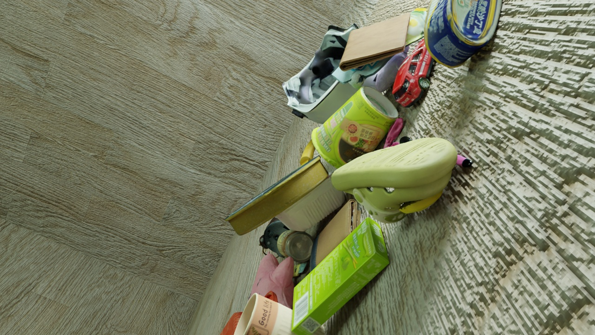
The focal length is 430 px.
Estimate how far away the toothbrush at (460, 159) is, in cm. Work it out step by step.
Edge pixels: (401, 137), (472, 165)
Real size across the view ≈ 9.1 cm
Size in the image = √((472 − 401)² + (165 − 137)²) = 76 px
Depth = focal length × real size ÷ size in the image = 430 × 9.1 ÷ 76 = 51.5 cm
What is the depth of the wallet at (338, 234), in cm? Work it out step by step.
Edge pixels: (310, 260), (359, 210)
Real size across the view ≈ 11.1 cm
Size in the image = √((359 − 310)² + (260 − 210)²) = 70 px
Depth = focal length × real size ÷ size in the image = 430 × 11.1 ÷ 70 = 68.2 cm
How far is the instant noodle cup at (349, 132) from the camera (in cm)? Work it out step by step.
Edge pixels: (323, 158), (389, 100)
Real size across the view ≈ 15.0 cm
Size in the image = √((389 − 323)² + (158 − 100)²) = 88 px
Depth = focal length × real size ÷ size in the image = 430 × 15.0 ÷ 88 = 73.3 cm
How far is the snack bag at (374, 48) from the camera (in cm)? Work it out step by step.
Edge pixels: (336, 79), (426, 8)
Real size across the view ≈ 20.0 cm
Size in the image = √((426 − 336)² + (79 − 8)²) = 115 px
Depth = focal length × real size ÷ size in the image = 430 × 20.0 ÷ 115 = 74.8 cm
